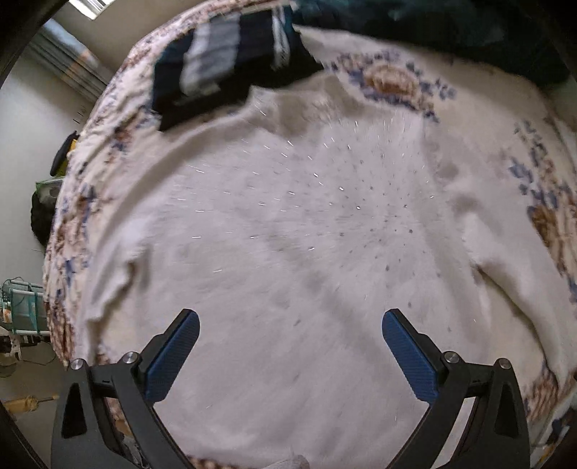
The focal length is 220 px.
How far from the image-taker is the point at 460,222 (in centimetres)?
17.7

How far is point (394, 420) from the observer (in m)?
0.152

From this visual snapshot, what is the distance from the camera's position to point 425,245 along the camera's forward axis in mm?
184

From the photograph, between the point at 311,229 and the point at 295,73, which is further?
the point at 295,73

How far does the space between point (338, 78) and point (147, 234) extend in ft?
1.160

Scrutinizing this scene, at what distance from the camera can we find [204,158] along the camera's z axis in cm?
26.8

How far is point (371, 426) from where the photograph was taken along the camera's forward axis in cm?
15.6

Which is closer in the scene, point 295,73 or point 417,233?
point 417,233

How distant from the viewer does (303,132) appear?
0.788 feet

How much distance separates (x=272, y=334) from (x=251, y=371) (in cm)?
4.9

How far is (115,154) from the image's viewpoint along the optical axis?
1.114ft

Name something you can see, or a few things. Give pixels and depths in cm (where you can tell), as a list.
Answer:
- floral bedspread [390, 77]: 22.8 cm
- dark teal cloth [450, 25]
- white sweater [288, 235]: 21.8 cm

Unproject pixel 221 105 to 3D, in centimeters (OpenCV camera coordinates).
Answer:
(-10.8, -22.5, 29.0)

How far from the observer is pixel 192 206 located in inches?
10.03

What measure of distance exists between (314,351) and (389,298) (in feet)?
0.280

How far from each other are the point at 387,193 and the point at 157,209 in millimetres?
296

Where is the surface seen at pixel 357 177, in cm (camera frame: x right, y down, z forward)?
(7.0, -7.0, 21.3)

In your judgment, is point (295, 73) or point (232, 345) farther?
point (295, 73)
